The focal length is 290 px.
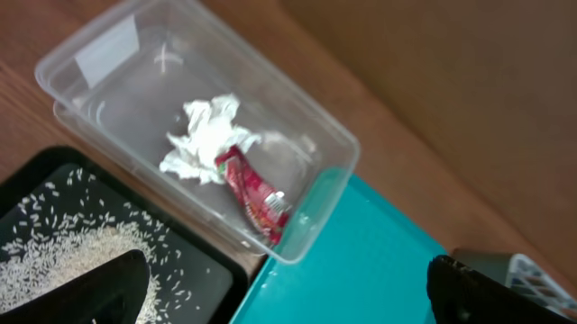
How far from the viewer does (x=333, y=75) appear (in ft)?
1.78

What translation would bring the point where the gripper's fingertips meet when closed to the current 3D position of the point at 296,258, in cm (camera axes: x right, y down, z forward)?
(0.8, 6.7, 21.3)

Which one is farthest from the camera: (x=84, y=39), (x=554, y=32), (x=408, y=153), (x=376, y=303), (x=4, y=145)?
(x=408, y=153)

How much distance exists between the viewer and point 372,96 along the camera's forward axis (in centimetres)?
56.9

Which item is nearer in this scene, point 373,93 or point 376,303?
point 376,303

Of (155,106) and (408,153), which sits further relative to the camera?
(408,153)

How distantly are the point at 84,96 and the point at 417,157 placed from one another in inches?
21.85

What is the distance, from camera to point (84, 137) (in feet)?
1.15

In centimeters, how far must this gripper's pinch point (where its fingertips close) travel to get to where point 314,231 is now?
24.0

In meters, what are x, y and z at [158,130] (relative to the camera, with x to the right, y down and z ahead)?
(-0.174, -0.043, 0.385)

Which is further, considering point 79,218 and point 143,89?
point 143,89

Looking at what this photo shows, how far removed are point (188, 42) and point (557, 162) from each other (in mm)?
597

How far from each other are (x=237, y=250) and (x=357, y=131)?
29.5 cm

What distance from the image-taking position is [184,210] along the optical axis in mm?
375

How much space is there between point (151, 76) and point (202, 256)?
9.93 inches

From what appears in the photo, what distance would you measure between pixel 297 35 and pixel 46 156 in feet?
1.38

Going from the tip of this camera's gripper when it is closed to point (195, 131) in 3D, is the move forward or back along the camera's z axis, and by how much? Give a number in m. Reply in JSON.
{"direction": "forward", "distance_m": 0.262}

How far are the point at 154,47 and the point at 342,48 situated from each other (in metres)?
0.32

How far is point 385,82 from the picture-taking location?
546 mm

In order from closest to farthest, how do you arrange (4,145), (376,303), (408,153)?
(4,145)
(376,303)
(408,153)

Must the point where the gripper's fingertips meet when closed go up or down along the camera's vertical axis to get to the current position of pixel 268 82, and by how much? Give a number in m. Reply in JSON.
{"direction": "up", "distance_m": 0.139}

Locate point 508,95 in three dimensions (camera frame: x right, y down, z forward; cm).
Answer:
(32.7, -10.1, 43.2)

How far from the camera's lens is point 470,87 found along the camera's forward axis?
45.8cm

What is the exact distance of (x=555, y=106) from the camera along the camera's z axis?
1.335 feet

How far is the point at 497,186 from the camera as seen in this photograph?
1.878 feet

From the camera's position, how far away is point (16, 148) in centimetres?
32.3

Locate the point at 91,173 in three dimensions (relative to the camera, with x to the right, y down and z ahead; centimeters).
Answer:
(-23.4, 1.2, 34.3)
